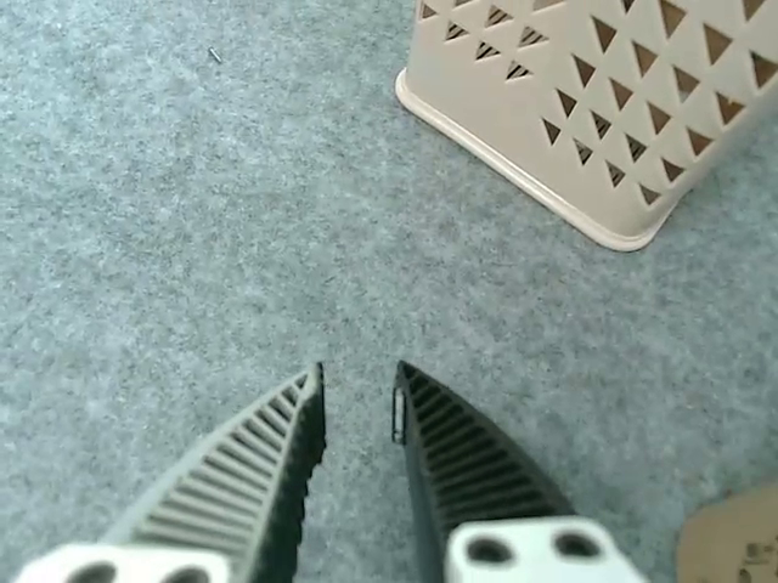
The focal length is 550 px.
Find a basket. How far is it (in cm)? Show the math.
Pixel: (584, 109)
Endpoints: (432, 125), (745, 125)
Span in the image = 745 − 432 = 313 px
True span ≈ 13.4 cm
Distance from the camera = focal length × true span ÷ span in the image = 550 × 13.4 ÷ 313 = 23.5 cm
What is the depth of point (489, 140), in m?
0.263
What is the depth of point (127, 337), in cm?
20.9
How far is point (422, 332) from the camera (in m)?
0.223
